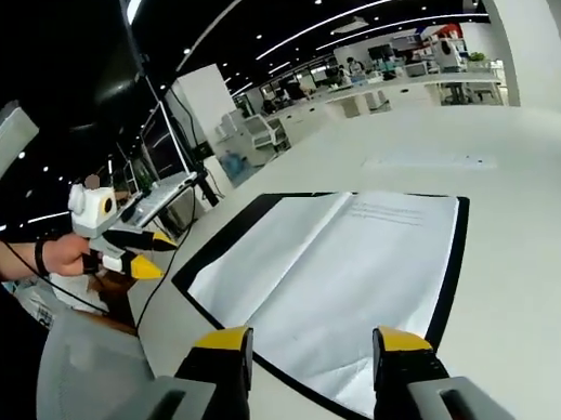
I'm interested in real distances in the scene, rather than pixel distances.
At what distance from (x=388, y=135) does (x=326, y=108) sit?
213.5 cm

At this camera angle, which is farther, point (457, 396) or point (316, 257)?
point (316, 257)

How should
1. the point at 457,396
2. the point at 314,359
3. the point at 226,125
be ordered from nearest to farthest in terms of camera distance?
1. the point at 457,396
2. the point at 314,359
3. the point at 226,125

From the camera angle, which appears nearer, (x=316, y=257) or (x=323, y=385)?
(x=323, y=385)

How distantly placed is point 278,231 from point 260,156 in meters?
3.49

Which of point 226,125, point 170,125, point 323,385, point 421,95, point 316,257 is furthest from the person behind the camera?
point 226,125

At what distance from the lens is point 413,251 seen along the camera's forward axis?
225 mm

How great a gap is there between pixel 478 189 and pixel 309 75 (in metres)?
5.77

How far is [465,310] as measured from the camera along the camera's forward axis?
0.466 feet

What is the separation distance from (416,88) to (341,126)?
1.50 metres

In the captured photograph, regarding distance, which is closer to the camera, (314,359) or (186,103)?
(314,359)

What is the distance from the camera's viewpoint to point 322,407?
13.6 centimetres

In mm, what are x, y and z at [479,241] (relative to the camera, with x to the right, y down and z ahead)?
(229, 31, 189)

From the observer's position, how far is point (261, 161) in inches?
149.52

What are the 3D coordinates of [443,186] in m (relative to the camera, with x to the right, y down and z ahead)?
(0.261, -0.045, 0.302)

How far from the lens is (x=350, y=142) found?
69.1 cm

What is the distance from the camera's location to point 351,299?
211 millimetres

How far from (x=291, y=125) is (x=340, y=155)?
100.65 inches

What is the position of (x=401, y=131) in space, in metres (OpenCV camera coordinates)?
(0.361, -0.251, 0.605)

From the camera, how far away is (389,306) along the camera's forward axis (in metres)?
0.18

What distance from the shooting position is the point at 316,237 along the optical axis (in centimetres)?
32.5

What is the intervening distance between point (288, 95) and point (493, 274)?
5456 millimetres

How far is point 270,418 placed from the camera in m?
0.14
